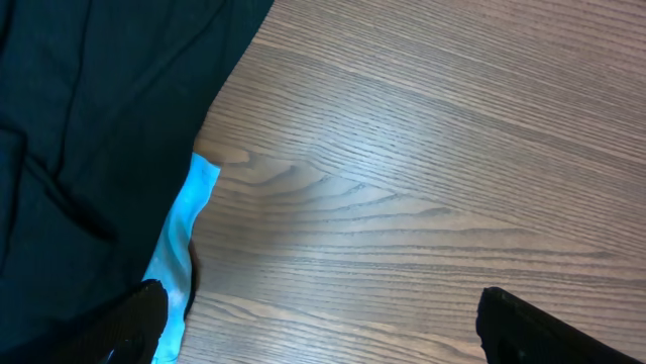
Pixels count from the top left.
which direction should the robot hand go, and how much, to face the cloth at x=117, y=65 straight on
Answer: 149 mm to the left, then 45 mm up.
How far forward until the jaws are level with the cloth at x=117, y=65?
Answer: 178 mm.
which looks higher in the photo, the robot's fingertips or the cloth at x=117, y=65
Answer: The cloth at x=117, y=65.
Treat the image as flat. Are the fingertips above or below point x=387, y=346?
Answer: Above.
